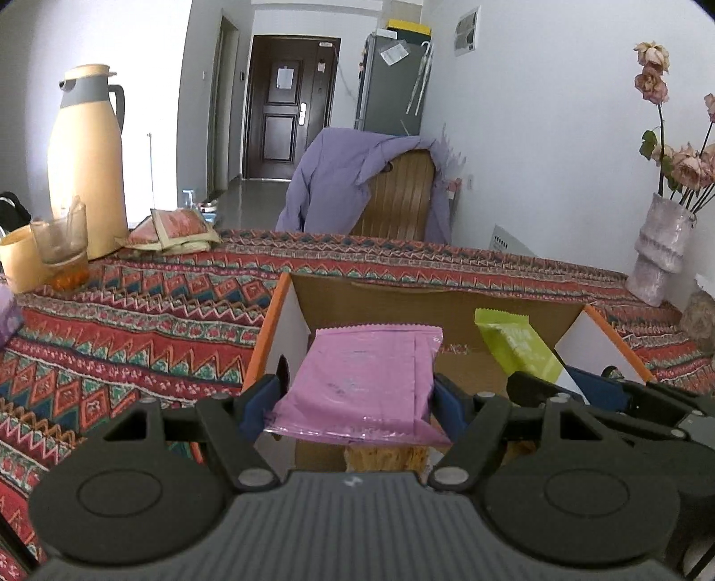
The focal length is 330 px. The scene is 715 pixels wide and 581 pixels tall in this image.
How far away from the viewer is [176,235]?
1.482ft

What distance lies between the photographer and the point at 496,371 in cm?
31.0

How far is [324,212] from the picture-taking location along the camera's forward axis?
1091 mm

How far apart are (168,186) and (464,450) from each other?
2.81 metres

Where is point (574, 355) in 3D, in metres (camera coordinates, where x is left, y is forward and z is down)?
(-0.244, 0.310, 0.064)

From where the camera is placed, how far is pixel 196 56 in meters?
2.00

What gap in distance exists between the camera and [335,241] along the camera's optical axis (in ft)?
1.84

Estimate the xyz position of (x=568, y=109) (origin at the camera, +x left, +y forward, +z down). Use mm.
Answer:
(-804, 913, -707)

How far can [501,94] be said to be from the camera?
136.4 centimetres

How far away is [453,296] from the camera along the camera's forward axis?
11.91 inches

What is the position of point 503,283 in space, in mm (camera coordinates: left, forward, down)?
(-243, 507, -24)

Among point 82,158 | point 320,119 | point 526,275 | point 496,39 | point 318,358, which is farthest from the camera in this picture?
point 320,119

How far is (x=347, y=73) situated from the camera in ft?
12.29

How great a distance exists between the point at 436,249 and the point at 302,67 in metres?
4.39

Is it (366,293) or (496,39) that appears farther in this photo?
(496,39)

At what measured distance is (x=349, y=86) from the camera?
3.86 m

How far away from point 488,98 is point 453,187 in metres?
0.61

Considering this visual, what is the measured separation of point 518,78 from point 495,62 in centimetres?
29.3

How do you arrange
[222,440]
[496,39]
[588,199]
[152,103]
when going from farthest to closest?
1. [152,103]
2. [496,39]
3. [588,199]
4. [222,440]

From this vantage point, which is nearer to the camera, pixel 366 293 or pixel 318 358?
pixel 318 358

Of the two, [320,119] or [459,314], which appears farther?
[320,119]

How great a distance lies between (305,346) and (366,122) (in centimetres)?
288.3

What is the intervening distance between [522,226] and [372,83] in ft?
6.71
